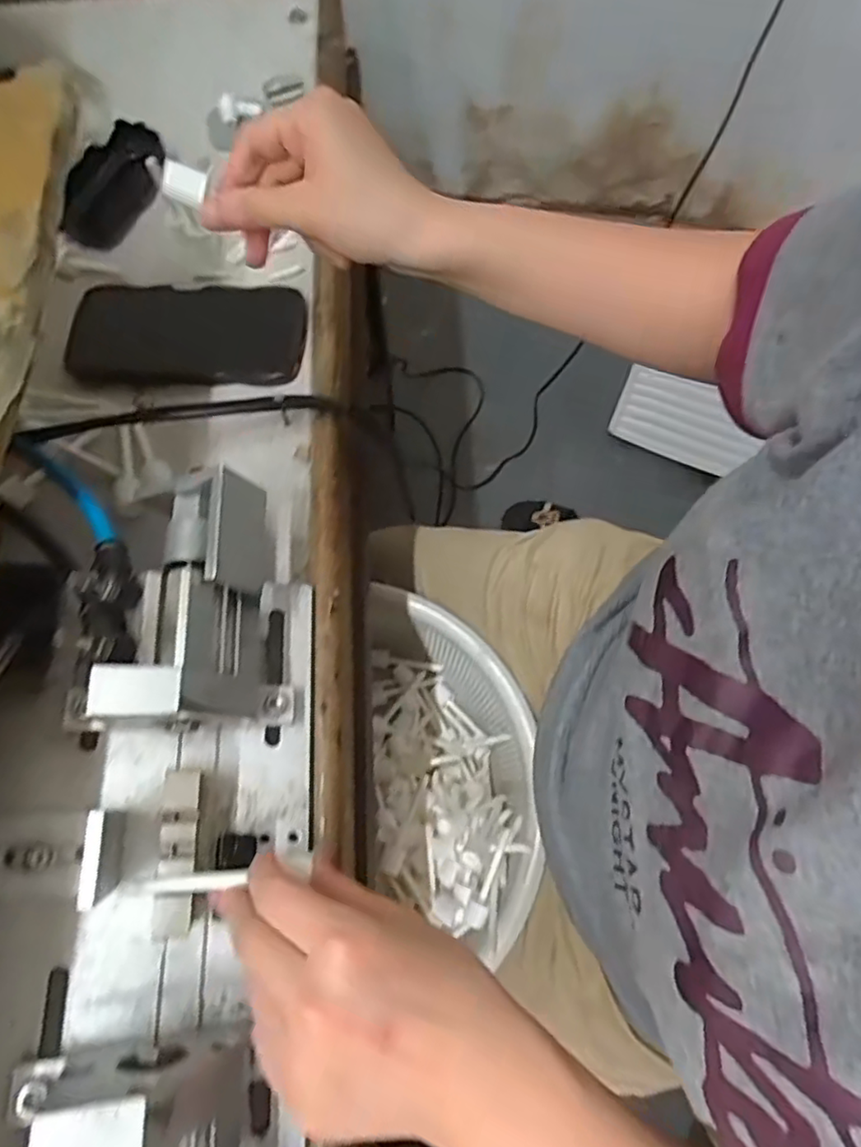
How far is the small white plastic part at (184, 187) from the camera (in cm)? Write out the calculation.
Opposite edges: (161, 176), (206, 193)
True size ≈ 2.5 cm
Apparent size = √((206 - 161)² + (193 - 176)²) = 48 px
Focal length ≈ 620 px
Distance = focal length · true size / apparent size = 620 · 2.5 / 48 = 32.3 cm
